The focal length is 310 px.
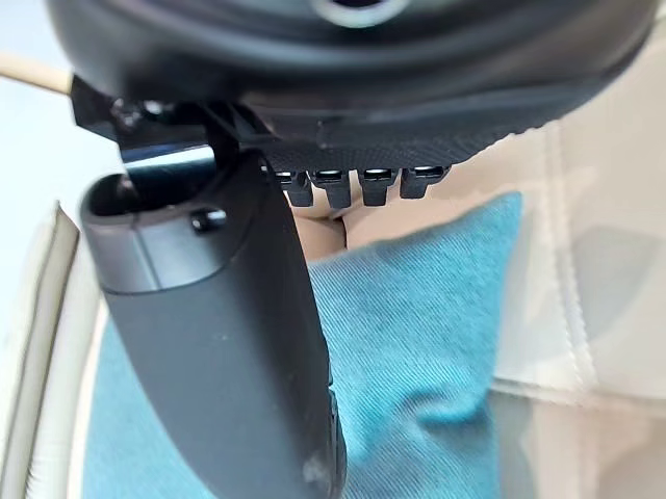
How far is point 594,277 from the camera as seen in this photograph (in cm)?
17.0

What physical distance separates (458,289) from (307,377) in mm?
131

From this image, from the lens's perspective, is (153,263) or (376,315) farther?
(376,315)

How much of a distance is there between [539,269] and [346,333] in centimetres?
12.7

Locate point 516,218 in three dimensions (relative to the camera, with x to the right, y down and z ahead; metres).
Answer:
(0.105, -0.020, 0.187)

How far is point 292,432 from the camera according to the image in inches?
2.68

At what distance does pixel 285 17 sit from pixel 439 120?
0.092 ft

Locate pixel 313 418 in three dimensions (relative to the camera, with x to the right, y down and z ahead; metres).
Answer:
(-0.006, 0.038, 0.072)

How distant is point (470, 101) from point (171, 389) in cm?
7.3

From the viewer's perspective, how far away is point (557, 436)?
17.6cm

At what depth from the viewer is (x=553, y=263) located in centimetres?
18.9

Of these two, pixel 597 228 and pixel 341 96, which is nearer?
pixel 341 96

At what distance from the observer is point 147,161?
0.179 ft

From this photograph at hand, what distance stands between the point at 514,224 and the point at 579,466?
0.136 metres

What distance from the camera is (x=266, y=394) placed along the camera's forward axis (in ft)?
0.203

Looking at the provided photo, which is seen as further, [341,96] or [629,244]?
[629,244]

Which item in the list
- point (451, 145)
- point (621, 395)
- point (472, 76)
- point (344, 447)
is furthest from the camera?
point (621, 395)

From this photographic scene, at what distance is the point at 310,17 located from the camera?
0.039 metres

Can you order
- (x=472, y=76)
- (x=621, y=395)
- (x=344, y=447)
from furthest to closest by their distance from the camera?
(x=621, y=395) > (x=344, y=447) > (x=472, y=76)

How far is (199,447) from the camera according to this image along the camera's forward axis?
0.066 m

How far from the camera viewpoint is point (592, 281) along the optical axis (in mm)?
171

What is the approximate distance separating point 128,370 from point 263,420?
22.9 centimetres

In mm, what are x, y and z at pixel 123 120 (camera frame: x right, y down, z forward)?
(-37, -22, 52)
